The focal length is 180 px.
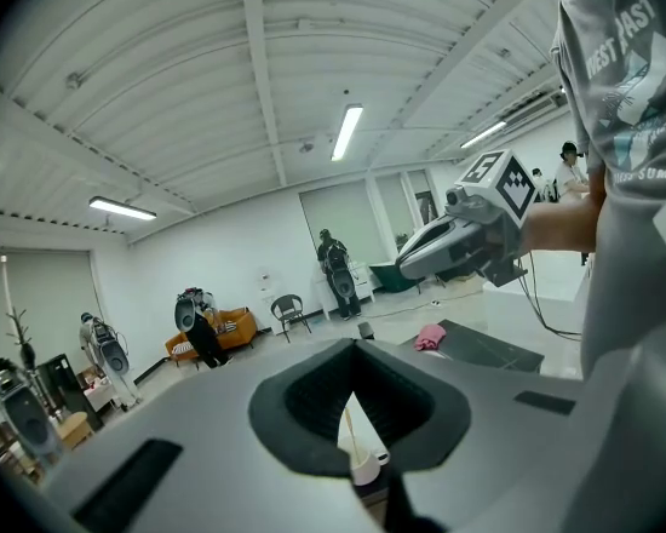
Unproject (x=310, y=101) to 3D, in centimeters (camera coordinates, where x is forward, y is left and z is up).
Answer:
(156.0, 29.0, 178.8)

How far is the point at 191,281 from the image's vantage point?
3.295 m

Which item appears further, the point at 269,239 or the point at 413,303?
the point at 269,239

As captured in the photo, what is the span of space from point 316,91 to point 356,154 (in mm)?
1918

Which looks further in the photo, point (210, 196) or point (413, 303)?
point (210, 196)

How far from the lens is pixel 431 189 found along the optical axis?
421.6 cm

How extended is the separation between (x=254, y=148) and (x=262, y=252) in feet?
6.299

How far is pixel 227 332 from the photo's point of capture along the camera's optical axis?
2896mm

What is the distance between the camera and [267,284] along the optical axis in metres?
3.301

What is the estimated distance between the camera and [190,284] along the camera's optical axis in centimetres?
328.9

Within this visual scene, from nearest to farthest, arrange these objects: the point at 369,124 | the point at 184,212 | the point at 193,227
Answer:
1. the point at 369,124
2. the point at 184,212
3. the point at 193,227

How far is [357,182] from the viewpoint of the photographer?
152.42 inches

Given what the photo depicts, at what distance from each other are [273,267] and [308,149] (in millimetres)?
2257

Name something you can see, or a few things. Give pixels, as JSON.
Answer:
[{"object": "cup", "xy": [365, 468]}]

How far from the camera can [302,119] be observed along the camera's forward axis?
72.35 inches

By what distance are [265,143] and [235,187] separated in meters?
1.324

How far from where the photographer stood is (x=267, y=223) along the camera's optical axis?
137.29 inches

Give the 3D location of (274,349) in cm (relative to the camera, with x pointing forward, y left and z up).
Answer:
(273.6, 93.2, -130.2)
